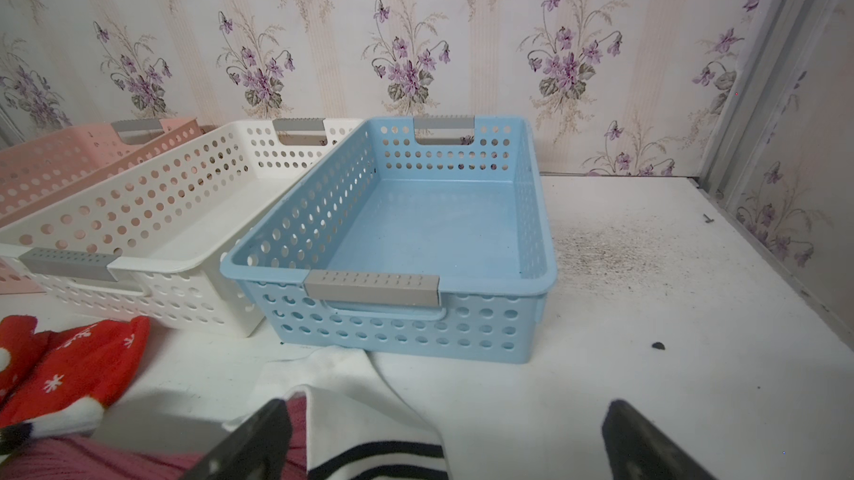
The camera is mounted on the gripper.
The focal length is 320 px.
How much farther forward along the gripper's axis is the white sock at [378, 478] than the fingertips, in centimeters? That'd be 2.5 centimeters.
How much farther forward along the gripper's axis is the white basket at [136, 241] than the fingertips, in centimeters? That'd be 24.0 centimeters.
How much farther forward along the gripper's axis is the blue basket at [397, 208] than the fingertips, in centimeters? That'd be 30.9 centimeters.
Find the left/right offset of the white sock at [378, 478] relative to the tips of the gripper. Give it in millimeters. 30 millimeters left to line up with the white sock at [378, 478].
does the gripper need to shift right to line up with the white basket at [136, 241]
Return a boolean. false
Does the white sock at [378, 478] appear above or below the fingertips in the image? The white sock at [378, 478] appears below the fingertips in the image.
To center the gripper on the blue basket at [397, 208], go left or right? I'm going with left.
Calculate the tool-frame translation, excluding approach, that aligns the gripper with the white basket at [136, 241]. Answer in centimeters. In the gripper's own frame, pointing the fingers straight at the white basket at [136, 241] calls for a shift of 33.2 centimeters left and 7.0 centimeters down.
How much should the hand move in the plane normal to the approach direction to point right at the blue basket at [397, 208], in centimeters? The alignment correction needed for the blue basket at [397, 208] in gripper coordinates is 5.6 centimeters left and 6.0 centimeters down.
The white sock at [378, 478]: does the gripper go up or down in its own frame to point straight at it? In the tool frame, pointing straight at the white sock at [378, 478] requires the gripper to move down.
